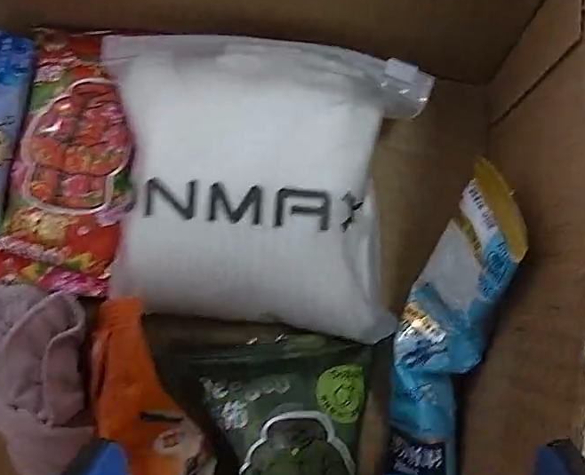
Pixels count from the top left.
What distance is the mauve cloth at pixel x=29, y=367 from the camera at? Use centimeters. Approximately 19.9 centimeters.
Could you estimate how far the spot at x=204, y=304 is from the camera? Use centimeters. Approximately 19.0 centimeters.
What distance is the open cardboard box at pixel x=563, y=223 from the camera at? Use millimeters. Approximately 142 millimeters.
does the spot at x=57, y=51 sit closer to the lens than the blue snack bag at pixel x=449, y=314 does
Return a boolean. False
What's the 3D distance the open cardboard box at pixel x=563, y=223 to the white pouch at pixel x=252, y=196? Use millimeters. Approximately 96 millimeters.
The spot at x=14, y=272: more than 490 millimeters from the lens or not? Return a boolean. False
